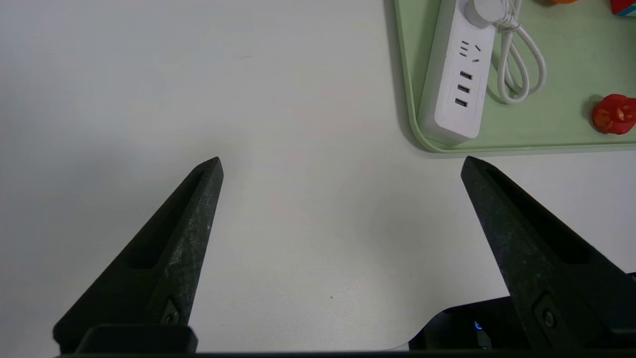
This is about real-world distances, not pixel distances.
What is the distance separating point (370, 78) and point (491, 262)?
0.22 m

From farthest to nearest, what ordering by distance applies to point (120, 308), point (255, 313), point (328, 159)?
point (328, 159) > point (255, 313) > point (120, 308)

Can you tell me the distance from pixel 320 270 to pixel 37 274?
206mm

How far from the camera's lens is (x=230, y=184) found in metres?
0.26

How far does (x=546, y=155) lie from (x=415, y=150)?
0.530 feet

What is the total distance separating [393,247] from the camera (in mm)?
292

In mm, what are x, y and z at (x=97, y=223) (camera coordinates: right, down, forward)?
(-162, 34, 236)

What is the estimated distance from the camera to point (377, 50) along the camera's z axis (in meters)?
0.32

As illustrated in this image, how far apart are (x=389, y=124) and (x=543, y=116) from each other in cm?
19.2

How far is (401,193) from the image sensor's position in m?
0.30

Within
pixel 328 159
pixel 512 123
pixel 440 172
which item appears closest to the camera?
pixel 328 159

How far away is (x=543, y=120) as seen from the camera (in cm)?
35.5

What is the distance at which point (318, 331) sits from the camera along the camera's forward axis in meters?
0.27

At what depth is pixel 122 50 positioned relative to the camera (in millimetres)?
258

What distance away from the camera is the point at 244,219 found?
10.37 inches

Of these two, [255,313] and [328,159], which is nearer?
[255,313]

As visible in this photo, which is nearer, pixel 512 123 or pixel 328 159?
pixel 328 159

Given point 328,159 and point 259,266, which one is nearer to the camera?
point 259,266

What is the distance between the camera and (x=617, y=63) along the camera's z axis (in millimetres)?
394

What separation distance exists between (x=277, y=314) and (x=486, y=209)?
0.20 metres

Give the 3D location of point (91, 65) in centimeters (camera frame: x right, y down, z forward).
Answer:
(-17.6, -8.8, 25.0)

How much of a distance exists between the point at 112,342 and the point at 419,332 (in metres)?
0.29

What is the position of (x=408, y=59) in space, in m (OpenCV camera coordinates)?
(0.094, -0.118, 0.321)
